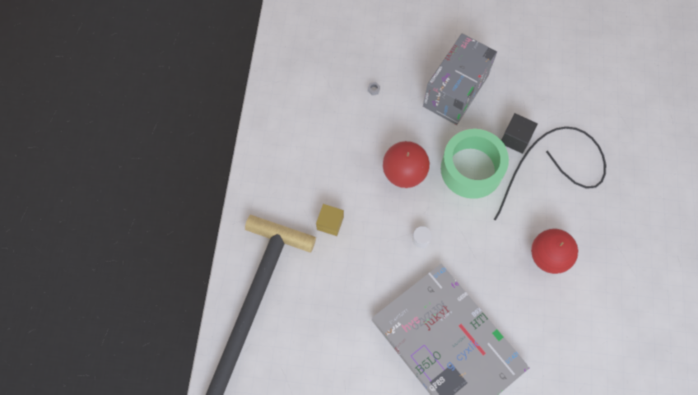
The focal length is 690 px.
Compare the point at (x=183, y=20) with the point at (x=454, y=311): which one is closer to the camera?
The point at (x=454, y=311)
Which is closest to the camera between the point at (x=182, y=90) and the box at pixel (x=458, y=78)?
The box at pixel (x=458, y=78)
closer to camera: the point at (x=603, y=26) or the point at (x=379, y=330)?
The point at (x=379, y=330)
